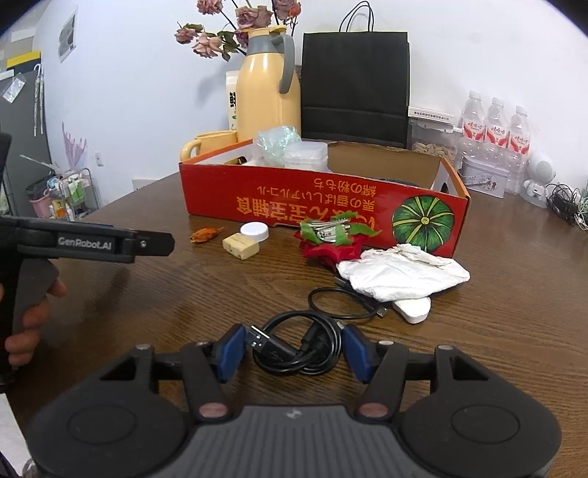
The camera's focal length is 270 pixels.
(1) Pick the farther one: the surface at (86, 206) or the surface at (179, 187).
Solution: surface at (86, 206)
(2) How much distance separates the camera from the surface at (212, 332), in millimetres? Just the number.
Solution: 180
(3) The surface at (175, 308) — depth, in millimetres? Just the number.
Solution: 199
(4) How far into the scene is the surface at (406, 360), counting from the camera, in millimetres? Just the number.
Solution: 81
(5) distance from camera to the surface at (276, 321), in millimetres? Just the number.
Solution: 165
(6) Work out how far the surface at (114, 330) is from the camera's viewpoint. Use millimetres. Just the number.
Solution: 176
